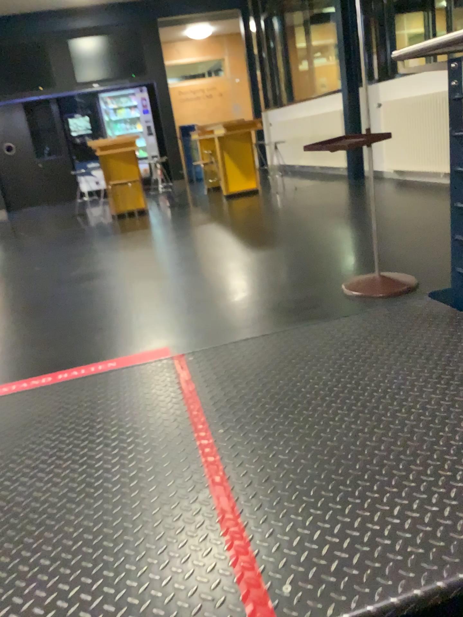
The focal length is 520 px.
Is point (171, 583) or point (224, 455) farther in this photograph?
point (224, 455)

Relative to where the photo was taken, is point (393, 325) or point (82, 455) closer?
point (82, 455)

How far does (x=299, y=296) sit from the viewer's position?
250 centimetres

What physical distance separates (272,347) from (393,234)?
5.61 ft

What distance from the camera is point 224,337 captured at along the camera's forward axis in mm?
2143

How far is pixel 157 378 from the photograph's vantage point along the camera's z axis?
73.4 inches

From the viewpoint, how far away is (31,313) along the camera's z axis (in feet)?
9.55

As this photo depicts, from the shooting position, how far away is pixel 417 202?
404 centimetres

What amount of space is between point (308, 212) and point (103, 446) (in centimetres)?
360

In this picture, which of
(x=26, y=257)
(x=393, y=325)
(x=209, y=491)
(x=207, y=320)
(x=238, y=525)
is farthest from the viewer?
(x=26, y=257)

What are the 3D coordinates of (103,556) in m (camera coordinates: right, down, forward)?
(-0.27, 0.53, 1.08)

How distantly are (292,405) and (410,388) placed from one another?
1.16ft

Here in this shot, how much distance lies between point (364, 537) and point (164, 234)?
12.9 ft

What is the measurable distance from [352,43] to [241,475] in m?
1.85

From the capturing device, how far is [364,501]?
1118mm

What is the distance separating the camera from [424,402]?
4.74 ft

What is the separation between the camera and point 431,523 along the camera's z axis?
103 cm

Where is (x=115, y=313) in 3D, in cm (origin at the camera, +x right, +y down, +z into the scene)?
(-59, 6, 267)

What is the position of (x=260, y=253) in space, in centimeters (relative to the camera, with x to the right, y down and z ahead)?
(20, -33, 346)

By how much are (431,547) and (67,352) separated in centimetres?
170

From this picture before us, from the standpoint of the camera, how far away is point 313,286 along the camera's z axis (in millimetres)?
2613

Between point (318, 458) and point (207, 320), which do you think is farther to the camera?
point (207, 320)

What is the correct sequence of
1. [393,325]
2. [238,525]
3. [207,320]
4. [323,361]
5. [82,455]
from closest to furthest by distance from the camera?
[238,525]
[82,455]
[323,361]
[393,325]
[207,320]
